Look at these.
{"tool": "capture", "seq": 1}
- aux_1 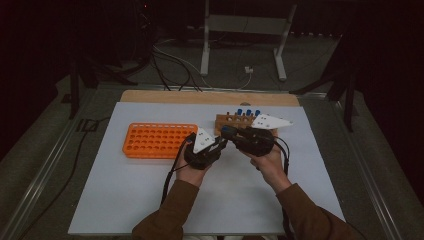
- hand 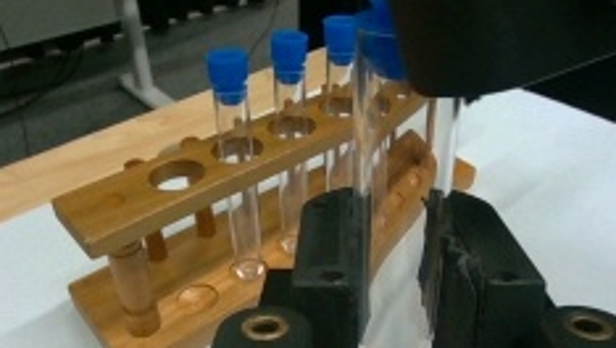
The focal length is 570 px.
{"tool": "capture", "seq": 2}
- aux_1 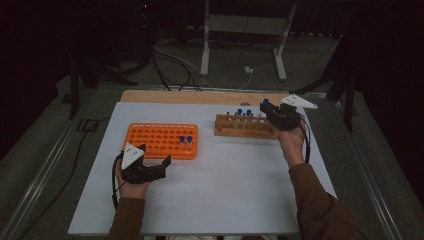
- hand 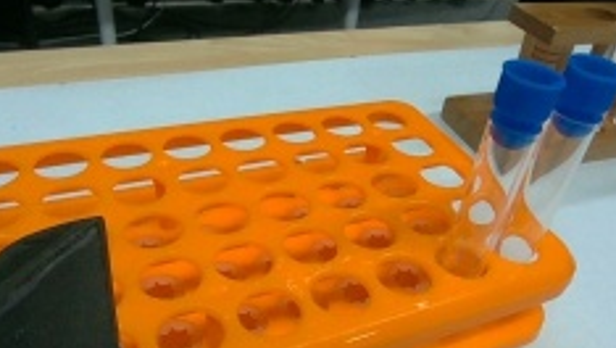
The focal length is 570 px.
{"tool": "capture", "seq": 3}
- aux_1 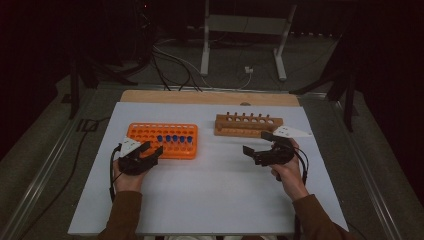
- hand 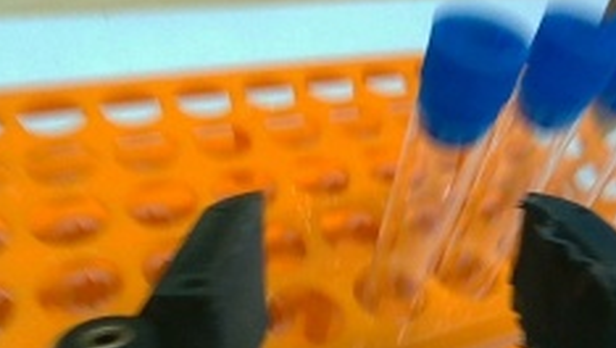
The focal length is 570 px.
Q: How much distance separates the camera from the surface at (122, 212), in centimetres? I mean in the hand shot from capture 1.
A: Around 21.7 cm.
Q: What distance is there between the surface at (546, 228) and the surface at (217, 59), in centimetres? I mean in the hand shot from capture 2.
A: 32.4 cm
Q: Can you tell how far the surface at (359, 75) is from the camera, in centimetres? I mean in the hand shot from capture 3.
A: Approximately 21.4 cm.
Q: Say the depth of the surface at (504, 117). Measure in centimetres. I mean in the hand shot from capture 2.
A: Approximately 15.0 cm.
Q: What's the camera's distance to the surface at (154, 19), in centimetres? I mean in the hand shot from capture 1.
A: Estimated at 231.8 cm.
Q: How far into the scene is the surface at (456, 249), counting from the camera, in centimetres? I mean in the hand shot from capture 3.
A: It's about 13.8 cm away.
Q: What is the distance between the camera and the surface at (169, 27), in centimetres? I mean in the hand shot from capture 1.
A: Depth: 239.5 cm.
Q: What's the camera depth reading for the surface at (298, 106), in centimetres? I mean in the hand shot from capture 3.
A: It's roughly 19.5 cm from the lens.
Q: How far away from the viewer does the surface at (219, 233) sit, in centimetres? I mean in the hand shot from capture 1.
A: Estimated at 31.6 cm.
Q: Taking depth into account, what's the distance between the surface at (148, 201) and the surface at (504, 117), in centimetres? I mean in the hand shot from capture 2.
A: 12.1 cm
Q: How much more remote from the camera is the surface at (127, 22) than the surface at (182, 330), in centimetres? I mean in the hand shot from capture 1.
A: Approximately 146.2 cm.
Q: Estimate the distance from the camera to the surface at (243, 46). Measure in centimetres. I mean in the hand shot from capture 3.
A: Around 32.0 cm.
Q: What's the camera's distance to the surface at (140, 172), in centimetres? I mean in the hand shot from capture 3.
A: Depth: 16.1 cm.
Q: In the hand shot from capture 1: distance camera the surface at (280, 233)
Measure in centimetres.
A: Close to 31.3 cm.
